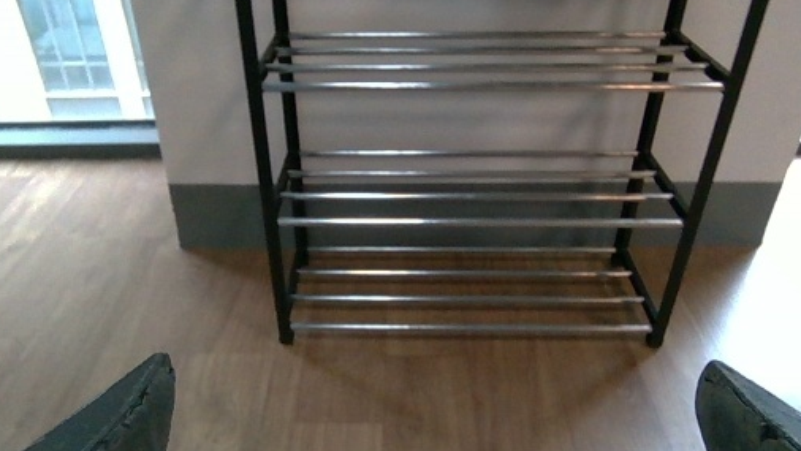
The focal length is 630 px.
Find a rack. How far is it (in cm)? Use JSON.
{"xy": [407, 258], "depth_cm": 98.4}
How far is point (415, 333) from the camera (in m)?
0.84
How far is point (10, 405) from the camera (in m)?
0.74
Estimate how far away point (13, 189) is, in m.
1.20
